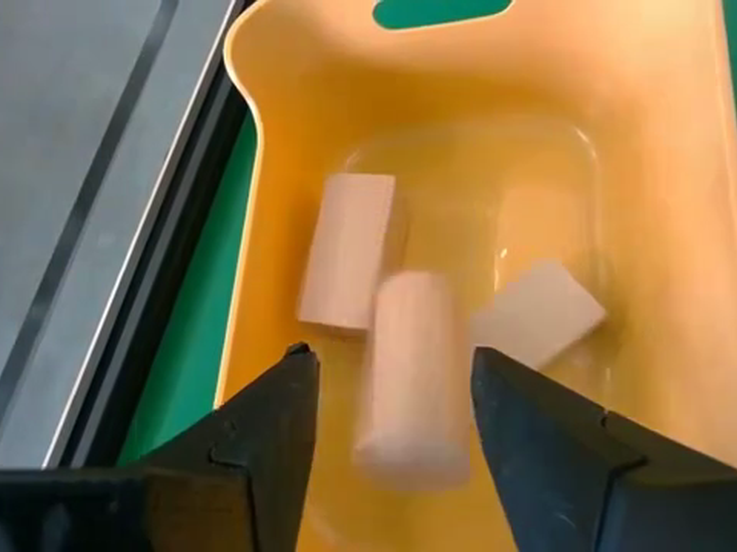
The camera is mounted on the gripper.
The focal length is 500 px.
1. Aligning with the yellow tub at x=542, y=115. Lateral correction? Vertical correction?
70 millimetres right / 50 millimetres up
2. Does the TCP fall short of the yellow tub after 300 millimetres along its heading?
no
